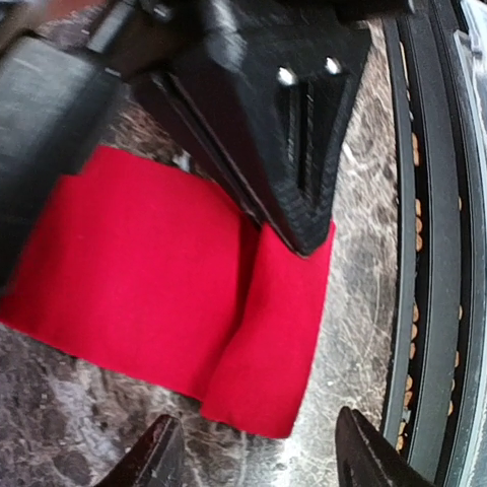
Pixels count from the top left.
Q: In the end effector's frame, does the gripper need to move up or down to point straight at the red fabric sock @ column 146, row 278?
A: up
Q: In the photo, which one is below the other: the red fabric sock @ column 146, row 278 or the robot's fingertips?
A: the robot's fingertips
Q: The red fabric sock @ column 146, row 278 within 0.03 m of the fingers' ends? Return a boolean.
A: false
